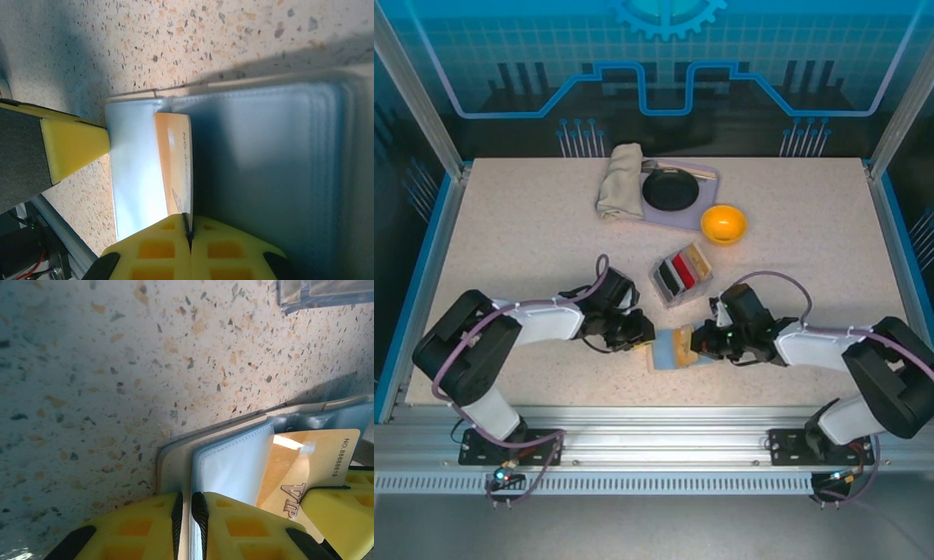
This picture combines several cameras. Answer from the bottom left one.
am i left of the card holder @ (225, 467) Yep.
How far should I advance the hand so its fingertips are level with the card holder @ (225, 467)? Approx. 0.5 inches.
